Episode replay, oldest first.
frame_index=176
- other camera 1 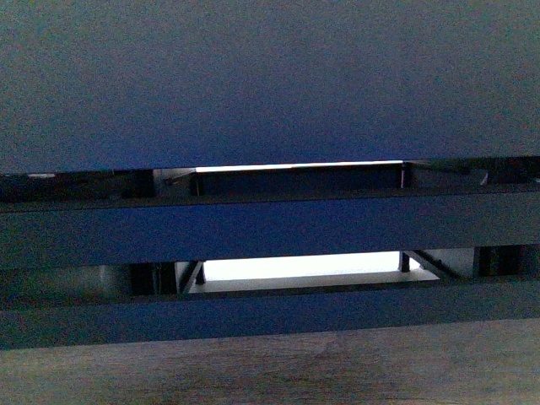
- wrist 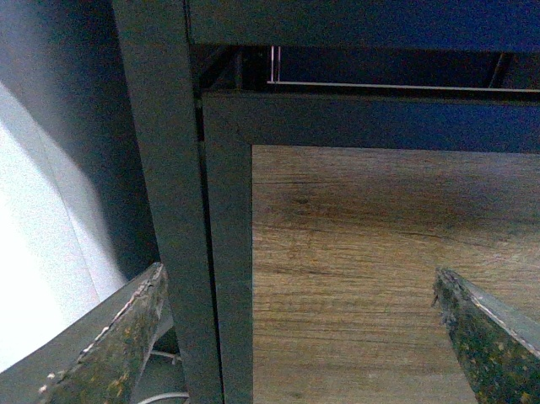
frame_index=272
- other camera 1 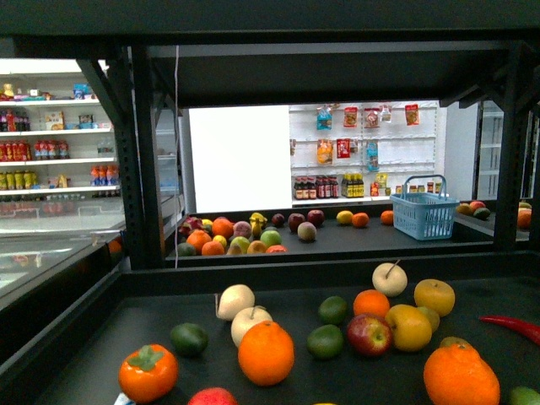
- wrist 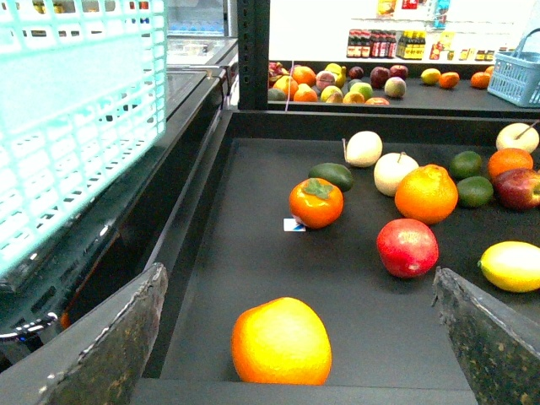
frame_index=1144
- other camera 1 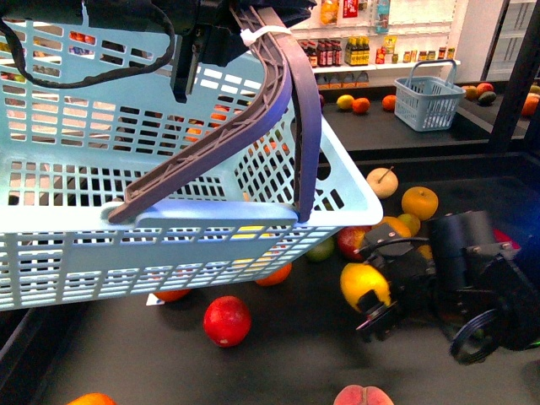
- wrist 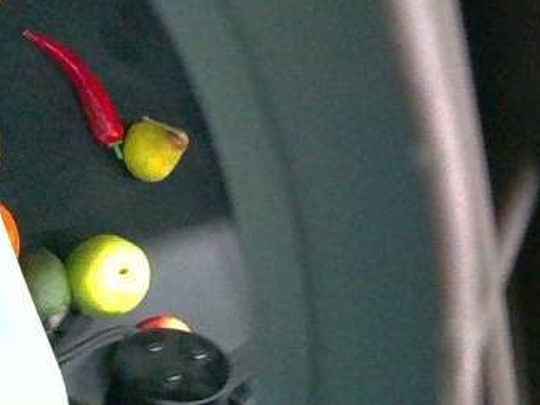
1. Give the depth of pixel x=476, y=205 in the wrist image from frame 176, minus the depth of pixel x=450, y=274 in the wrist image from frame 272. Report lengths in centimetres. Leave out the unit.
13.0
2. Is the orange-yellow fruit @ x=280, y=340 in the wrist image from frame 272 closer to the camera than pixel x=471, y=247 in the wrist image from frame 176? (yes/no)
No.
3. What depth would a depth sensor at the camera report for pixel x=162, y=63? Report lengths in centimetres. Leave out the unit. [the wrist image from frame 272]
37.5
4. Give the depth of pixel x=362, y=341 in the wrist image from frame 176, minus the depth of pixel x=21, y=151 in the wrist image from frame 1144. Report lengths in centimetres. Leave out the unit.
-36.9
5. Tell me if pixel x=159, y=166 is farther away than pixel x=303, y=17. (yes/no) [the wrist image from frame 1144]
Yes.
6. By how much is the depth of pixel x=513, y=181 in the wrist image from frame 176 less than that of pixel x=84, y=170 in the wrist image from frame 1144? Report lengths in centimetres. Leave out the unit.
51.3
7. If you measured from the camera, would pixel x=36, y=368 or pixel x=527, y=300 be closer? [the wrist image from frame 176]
pixel x=36, y=368
